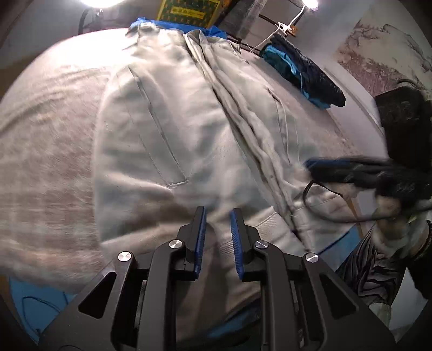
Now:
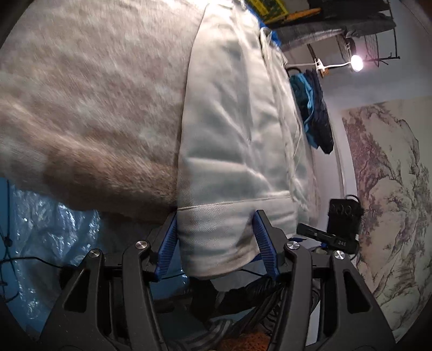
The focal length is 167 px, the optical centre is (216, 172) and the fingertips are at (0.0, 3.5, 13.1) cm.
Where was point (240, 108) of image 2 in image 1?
[153, 152]
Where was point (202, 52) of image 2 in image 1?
[99, 121]
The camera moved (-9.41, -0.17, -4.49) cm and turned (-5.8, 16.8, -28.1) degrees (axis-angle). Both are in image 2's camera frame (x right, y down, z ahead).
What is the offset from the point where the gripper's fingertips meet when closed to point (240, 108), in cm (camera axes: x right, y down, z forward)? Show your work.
In image 1: (153, 152)
Lens distortion: small
With the camera's turn undone = (153, 152) rotated by (5.8, -16.8, 28.1) degrees = (114, 84)
Shift in x = 114 − 240 = -126 px
Pixels from centre = 114 − 216 = -102 px
Depth = (focal length × move right − pixels from centre × move ahead) ÷ shift = (167 × (-9.41) − (-102) × (-4.49)) ÷ (-126) = (-1571.47 − 457.98) ÷ (-126) = -2029.45 ÷ (-126) = 16.1 cm
Right of the camera ≈ 2.5 cm
Down from the camera ≈ -6.5 cm
From the fingertips = (right, down, depth) − fingertips = (2.5, -6.5, 16.1) − (0.0, 3.5, 13.1) = (2.5, -10.0, 3.0) cm
Between the fingers? no
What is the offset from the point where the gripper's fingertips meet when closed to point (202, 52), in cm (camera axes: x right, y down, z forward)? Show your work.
In image 1: (99, 121)
Lens distortion: too large to triangulate
Depth by eye ≈ 12.8 cm
Right of the camera ≈ -1.3 cm
Down from the camera ≈ -11.3 cm
From the fingertips = (right, down, depth) − fingertips = (-1.3, -11.3, 12.8) − (0.0, 3.5, 13.1) = (-1.3, -14.8, -0.3) cm
Between the fingers? no
